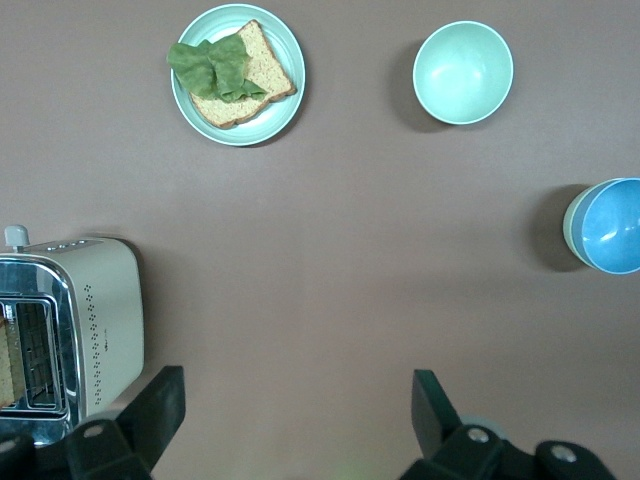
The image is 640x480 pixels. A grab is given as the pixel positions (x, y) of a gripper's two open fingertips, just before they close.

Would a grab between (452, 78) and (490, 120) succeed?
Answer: Yes

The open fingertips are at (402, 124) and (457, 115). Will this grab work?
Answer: No

